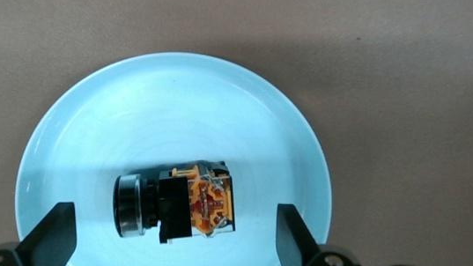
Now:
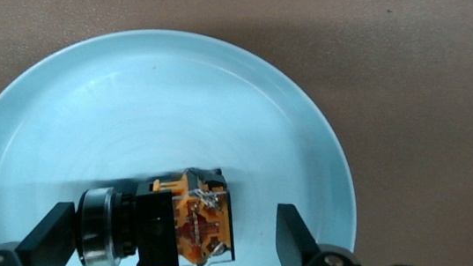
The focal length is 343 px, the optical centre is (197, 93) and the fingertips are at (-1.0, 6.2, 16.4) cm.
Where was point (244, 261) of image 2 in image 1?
[242, 231]
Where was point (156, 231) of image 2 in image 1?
[164, 210]
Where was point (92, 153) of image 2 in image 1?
[124, 147]
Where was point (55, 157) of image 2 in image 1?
[95, 150]
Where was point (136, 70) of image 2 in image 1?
[160, 82]
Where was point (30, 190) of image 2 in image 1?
[74, 175]
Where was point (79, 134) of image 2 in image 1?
[114, 132]
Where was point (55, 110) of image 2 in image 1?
[96, 114]
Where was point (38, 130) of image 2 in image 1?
[81, 129]
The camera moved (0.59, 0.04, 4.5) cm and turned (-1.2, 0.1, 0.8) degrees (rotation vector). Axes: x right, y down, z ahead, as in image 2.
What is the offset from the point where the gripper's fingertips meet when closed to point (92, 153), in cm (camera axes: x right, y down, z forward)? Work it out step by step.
In image 1: (124, 147)
Lens distortion: small
With the camera's turn undone = (124, 147) rotated by (1.2, -0.1, -0.8) degrees = (124, 141)
Shift in x = 124 - 92 = 32 px
Pixels from centre = 124 - 197 = -73 px
Depth = (focal length · move right - pixels from centre · move ahead) / shift = (343 · 0.59 - (-73) · 4.5) / 32 = (202.37 - (-328.5)) / 32 = 530.87 / 32 = 16.6 cm
Right of the camera = (x - centre x) · depth / focal length = (92 - 197) · 16.6 / 343 = -5.1 cm
Down from the camera = (y - centre y) · depth / focal length = (153 - 93) · 16.6 / 343 = 2.9 cm
Offset = (right, down, depth) - fingertips = (-5.1, 2.9, 16.6) - (-1.0, 6.2, 16.4) = (-4.1, -3.3, 0.2) cm
Between the fingers? no
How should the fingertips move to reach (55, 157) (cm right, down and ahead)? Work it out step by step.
In image 1: (95, 150)
Lens distortion: small
With the camera's turn undone = (95, 150) rotated by (1.2, -0.1, -0.8) degrees = (95, 144)
Shift in x = 95 - 55 = 40 px
Pixels from centre = 95 - 197 = -102 px
Depth = (focal length · move right - pixels from centre · move ahead) / shift = (343 · 0.59 - (-102) · 4.5) / 40 = (202.37 - (-459)) / 40 = 661.37 / 40 = 16.5 cm
Right of the camera = (x - centre x) · depth / focal length = (55 - 197) · 16.5 / 343 = -6.8 cm
Down from the camera = (y - centre y) · depth / focal length = (157 - 93) · 16.5 / 343 = 3.1 cm
Offset = (right, down, depth) - fingertips = (-6.8, 3.1, 16.5) - (-1.0, 6.2, 16.4) = (-5.8, -3.1, 0.1) cm
Between the fingers? no
